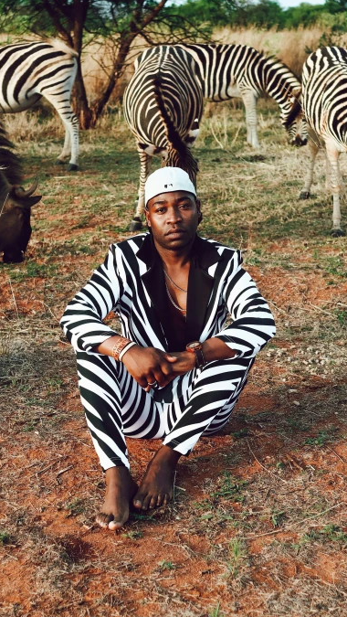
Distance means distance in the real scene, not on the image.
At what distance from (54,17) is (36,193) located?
5798 millimetres

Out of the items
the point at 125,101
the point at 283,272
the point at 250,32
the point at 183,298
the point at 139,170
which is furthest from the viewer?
the point at 250,32

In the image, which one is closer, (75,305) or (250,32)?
(75,305)

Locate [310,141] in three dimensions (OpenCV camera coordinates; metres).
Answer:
(1.67, -2.05, 9.14)

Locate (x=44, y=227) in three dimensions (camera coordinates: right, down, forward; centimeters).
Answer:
(-142, -89, 818)

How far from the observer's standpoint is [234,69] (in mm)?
12951

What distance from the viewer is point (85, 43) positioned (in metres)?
14.8

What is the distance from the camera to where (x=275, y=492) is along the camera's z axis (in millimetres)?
3442

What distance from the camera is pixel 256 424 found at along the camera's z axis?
13.5ft

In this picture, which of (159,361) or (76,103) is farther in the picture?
(76,103)

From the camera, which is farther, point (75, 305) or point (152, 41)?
point (152, 41)

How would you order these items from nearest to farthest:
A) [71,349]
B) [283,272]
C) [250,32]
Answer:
1. [71,349]
2. [283,272]
3. [250,32]

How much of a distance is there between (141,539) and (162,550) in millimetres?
119

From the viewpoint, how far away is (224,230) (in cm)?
795

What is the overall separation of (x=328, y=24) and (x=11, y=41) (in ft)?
34.5

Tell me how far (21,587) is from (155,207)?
176 cm

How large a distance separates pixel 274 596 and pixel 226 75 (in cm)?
1154

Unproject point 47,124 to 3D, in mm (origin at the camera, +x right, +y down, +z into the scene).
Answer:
(-2292, -3326, 13503)

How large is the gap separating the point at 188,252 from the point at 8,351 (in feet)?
5.86

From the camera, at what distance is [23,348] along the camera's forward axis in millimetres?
5083

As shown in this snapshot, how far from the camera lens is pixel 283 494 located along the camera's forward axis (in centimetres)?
342

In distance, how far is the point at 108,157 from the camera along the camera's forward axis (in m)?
11.8

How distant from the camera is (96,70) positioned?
1499 cm
